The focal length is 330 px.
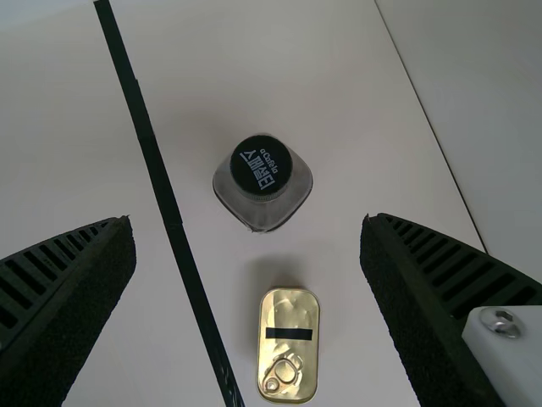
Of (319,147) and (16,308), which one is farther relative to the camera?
(319,147)

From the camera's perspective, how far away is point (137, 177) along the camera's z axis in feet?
1.214

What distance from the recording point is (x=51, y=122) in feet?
1.241

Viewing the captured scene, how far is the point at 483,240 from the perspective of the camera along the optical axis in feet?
1.190

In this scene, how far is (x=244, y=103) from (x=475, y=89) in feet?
0.767

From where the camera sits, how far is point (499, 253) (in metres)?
0.347

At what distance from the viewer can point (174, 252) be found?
0.359 m

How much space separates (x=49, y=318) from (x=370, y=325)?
33.7cm

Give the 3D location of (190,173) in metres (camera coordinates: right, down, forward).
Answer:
(-0.091, -0.033, 0.371)

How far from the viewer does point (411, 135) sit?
1.248 feet

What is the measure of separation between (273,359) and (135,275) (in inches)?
6.66

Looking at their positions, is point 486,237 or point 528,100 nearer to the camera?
point 528,100

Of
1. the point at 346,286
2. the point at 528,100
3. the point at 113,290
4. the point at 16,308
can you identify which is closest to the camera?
the point at 16,308

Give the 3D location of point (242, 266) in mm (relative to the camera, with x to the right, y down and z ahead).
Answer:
(-31, 68, 358)

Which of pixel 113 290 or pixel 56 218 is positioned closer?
pixel 113 290

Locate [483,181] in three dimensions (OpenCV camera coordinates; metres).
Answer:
(0.216, -0.022, 0.337)

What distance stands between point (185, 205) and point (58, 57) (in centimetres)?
23.7

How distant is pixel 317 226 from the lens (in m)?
0.365

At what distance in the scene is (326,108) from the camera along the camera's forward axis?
0.384 metres

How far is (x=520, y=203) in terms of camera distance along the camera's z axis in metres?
0.301

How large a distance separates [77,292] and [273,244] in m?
0.288

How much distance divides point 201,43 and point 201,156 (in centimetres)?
13.8

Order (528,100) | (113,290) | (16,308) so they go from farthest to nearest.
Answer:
(528,100), (113,290), (16,308)
